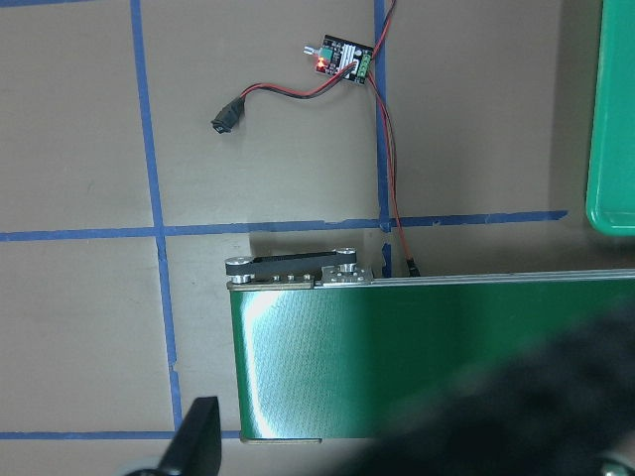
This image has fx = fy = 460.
<question>Say the depth of the spot at <258, 334>. Round it. Reply in plain English.</question>
<answer>Its depth is about 43 cm.</answer>
<question>How far is it from the spot at <589, 119> over to the spot at <477, 372>? Round it. Reply in plain English.</question>
<answer>Looks like 27 cm.</answer>
<question>How far back from the lens is the spot at <589, 119>? Round it. Reply in plain English.</question>
<answer>Approximately 45 cm.</answer>
<question>Checking: how far is the spot at <522, 50> from my camera right now? Round it. Reply in plain English.</question>
<answer>I'd estimate 45 cm.</answer>
<question>Give the 3D distance separating the spot at <36, 332> and the spot at <367, 276>. Round it. Reply in plain English.</question>
<answer>Around 38 cm.</answer>
<question>So how far away from us is the spot at <367, 276> in this picture? Round it. Reply in plain English.</question>
<answer>It's 44 cm away.</answer>
<question>Check which of the spot at <477, 372> and the spot at <36, 332> is farther from the camera. Reply in plain English.</question>
<answer>The spot at <36, 332> is the more distant one.</answer>
